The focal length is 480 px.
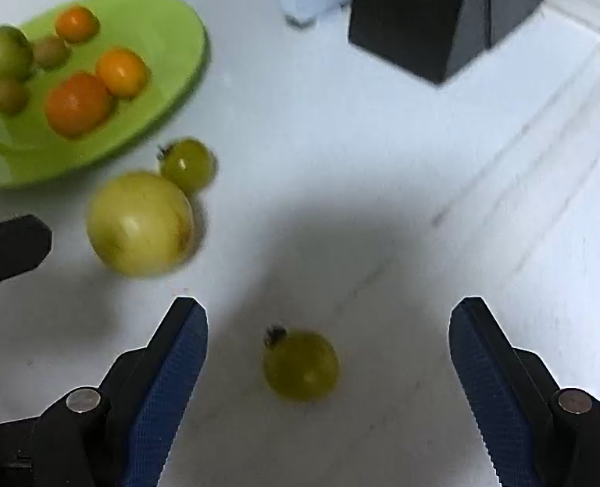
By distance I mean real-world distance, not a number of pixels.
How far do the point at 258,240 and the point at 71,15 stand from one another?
25.6cm

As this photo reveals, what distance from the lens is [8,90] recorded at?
11.20 inches

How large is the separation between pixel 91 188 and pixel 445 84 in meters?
0.231

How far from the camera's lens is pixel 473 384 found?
9.9 cm

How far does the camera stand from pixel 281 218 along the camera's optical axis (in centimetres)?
24.2

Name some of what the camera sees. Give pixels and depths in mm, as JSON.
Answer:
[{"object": "white worktop", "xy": [596, 186], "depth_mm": 238}, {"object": "small green tomato", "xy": [298, 364], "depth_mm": 176}]

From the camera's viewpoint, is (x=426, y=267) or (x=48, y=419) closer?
(x=48, y=419)

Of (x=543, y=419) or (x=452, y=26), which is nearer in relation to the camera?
(x=543, y=419)

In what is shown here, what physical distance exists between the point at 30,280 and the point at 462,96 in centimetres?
27.9

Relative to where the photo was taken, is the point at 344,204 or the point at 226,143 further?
the point at 226,143

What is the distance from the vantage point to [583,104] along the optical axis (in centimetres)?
27.6

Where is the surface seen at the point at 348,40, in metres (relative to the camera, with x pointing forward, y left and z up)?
(0.323, -0.034, 0.145)

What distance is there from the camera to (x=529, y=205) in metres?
0.235

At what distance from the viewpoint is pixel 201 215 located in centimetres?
24.6

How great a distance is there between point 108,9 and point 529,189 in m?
0.353

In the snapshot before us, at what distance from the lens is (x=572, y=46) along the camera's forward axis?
31.2cm

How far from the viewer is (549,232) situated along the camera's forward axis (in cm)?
22.5

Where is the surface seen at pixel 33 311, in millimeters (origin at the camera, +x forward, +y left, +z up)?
(219, 136, -39)
